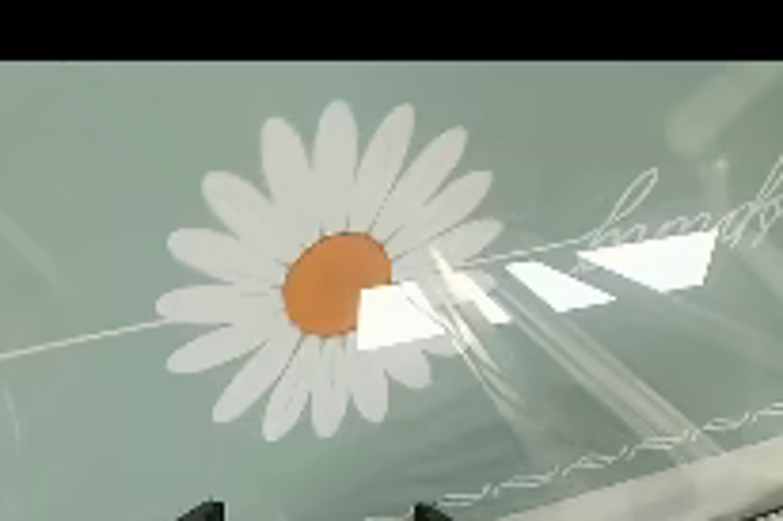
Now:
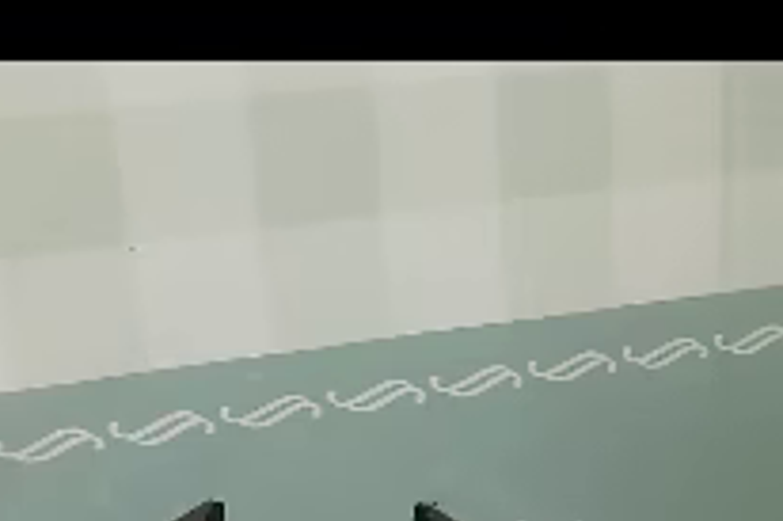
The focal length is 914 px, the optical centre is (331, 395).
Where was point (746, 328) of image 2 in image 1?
out of view
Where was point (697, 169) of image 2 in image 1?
out of view
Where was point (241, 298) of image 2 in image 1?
out of view
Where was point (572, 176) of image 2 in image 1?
out of view
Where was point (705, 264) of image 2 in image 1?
out of view
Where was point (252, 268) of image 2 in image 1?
out of view
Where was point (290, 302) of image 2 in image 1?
out of view
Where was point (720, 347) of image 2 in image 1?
out of view
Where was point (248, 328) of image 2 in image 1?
out of view
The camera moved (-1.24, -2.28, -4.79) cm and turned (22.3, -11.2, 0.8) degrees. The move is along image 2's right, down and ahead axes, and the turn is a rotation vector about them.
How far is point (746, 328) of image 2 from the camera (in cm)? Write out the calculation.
Match in image 1: out of view, so can't triangulate
Depth ~ 32.1 cm
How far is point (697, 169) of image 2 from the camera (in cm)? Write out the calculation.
Match in image 1: out of view, so can't triangulate
Depth ~ 30.3 cm
